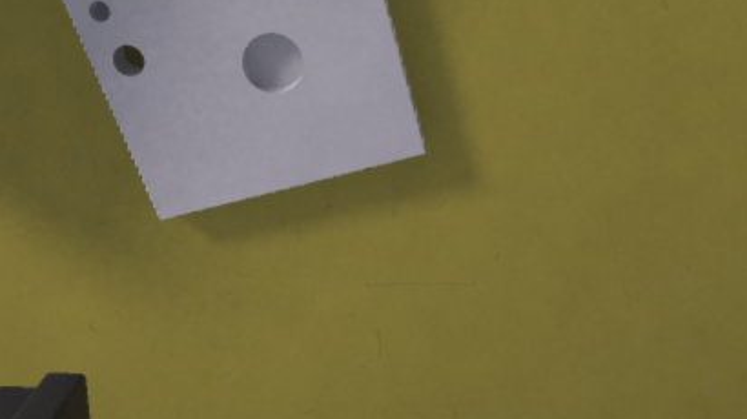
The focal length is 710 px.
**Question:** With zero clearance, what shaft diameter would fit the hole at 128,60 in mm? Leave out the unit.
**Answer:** 11

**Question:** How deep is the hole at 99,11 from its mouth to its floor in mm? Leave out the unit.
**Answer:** 6

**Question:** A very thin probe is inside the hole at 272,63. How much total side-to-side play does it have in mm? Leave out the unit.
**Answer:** 20

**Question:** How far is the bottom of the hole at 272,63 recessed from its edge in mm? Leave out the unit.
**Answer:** 6

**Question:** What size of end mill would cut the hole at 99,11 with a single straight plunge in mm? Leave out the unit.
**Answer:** 7

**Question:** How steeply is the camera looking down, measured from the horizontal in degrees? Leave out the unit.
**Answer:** 63

